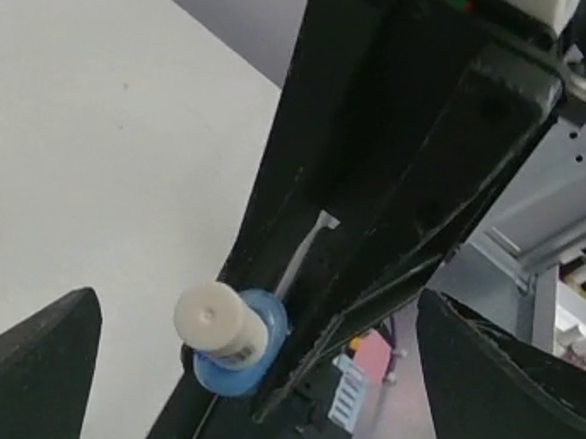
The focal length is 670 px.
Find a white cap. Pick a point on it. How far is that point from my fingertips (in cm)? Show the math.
Where the fingertips would meet: at (255, 303), depth: about 14.9 cm
White cap: at (216, 321), depth: about 14.8 cm
Ahead = object depth - fingertip depth = 14.8 - 14.9 = -0.1 cm
Right of the fingertips: about -0.9 cm
Down from the fingertips: about 0.4 cm
Straight-line distance = sqrt(ahead^2 + right^2 + down^2) = sqrt((-0.1)^2 + (-0.9)^2 + 0.4^2) = 1.0 cm
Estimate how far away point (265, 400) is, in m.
0.20
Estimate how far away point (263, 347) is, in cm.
17.7
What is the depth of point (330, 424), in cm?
60.6
